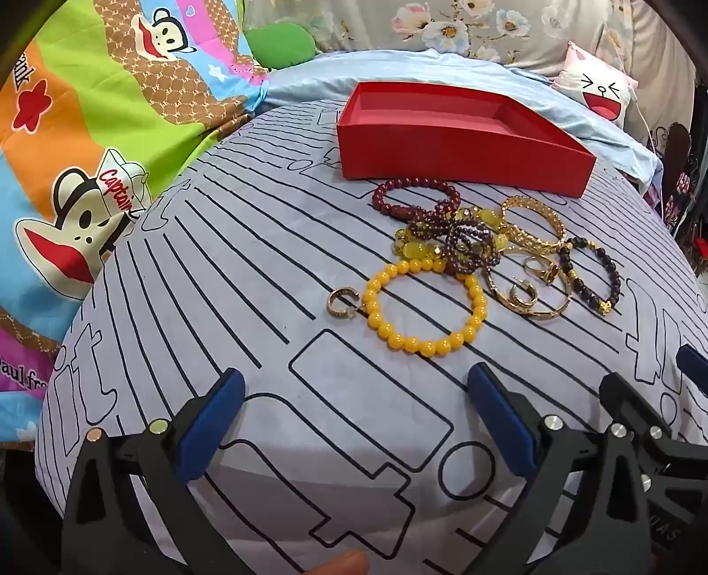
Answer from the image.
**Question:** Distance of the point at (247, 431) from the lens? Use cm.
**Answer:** 10.2

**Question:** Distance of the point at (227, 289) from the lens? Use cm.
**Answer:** 15.6

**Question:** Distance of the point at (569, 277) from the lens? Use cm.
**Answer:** 13.8

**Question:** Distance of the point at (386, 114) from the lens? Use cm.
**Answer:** 33.4

